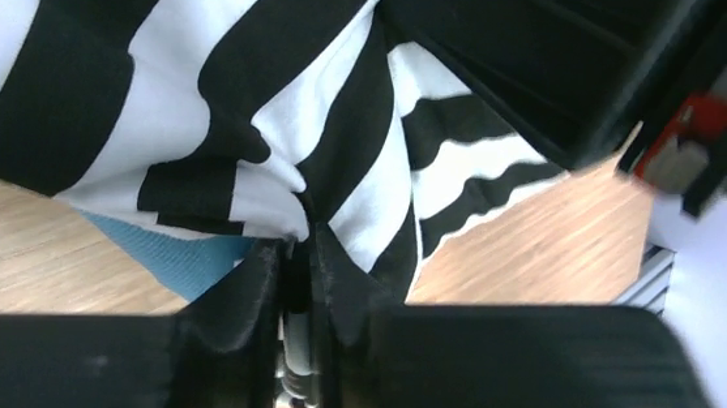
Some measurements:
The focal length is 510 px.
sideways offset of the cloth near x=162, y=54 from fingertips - 2.9 centimeters to the left
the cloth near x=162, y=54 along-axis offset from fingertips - 1.1 centimeters
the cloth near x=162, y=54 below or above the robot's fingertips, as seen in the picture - above
